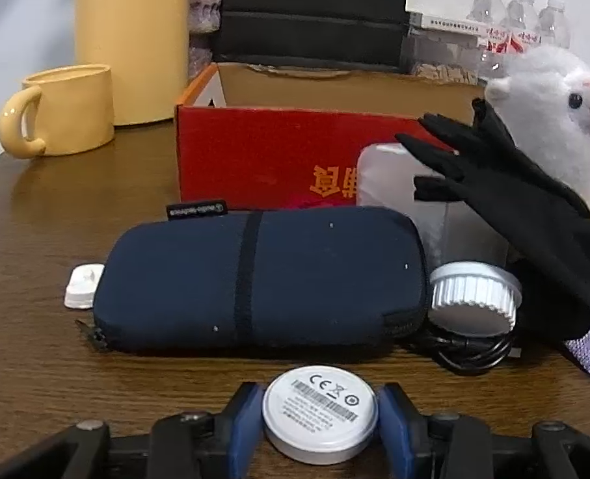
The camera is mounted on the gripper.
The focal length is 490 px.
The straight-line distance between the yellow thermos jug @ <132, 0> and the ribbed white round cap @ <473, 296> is 0.466 m.
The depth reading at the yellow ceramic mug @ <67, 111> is 0.410 m.
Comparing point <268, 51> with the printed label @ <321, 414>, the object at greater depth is point <268, 51>.
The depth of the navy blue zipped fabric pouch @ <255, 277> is 0.185 m.
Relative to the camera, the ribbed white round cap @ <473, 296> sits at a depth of 0.174 m.
